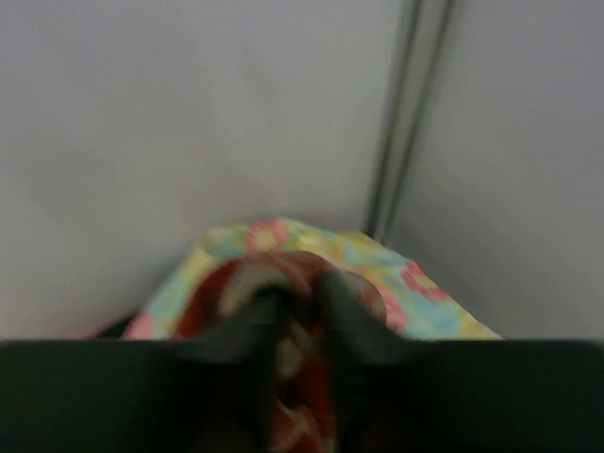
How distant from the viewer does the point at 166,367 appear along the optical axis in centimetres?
3.3

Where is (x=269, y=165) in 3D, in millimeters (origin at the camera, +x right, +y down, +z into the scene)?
(-30, -54, 309)

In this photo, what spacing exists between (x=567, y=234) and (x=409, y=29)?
7.40 inches

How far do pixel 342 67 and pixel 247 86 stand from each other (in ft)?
0.25

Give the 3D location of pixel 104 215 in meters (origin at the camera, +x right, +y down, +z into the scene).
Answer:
(-0.141, -0.010, 0.257)

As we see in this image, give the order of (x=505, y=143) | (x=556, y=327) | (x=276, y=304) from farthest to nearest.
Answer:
(x=556, y=327), (x=505, y=143), (x=276, y=304)

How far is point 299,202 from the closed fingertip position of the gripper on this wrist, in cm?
23.0

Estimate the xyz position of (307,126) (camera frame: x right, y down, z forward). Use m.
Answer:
(0.001, -0.083, 0.297)

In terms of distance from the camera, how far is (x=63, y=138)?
0.20m

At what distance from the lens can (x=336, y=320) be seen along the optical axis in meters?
0.09

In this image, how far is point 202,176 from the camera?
0.911ft

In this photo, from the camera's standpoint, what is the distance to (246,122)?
0.855 feet

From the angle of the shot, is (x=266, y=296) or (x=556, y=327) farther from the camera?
(x=556, y=327)

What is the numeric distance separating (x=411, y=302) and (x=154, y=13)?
0.25m

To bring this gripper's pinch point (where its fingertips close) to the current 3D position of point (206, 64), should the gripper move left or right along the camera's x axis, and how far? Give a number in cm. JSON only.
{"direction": "left", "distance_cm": 5.6}

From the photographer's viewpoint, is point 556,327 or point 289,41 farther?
point 556,327

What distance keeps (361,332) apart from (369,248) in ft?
0.88

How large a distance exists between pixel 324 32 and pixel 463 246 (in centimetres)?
24.6

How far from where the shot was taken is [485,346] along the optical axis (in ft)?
0.11

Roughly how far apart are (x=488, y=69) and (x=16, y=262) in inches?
13.70

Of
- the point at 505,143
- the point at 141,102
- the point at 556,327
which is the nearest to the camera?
the point at 141,102

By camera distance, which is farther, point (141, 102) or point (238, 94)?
point (238, 94)

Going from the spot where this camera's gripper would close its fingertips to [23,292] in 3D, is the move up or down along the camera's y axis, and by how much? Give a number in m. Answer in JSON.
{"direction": "down", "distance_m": 0.026}

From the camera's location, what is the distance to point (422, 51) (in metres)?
0.28

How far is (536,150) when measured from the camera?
9.87 inches

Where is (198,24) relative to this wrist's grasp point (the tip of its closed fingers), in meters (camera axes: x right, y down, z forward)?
(-0.055, -0.128, 0.044)

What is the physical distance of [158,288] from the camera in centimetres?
35.8
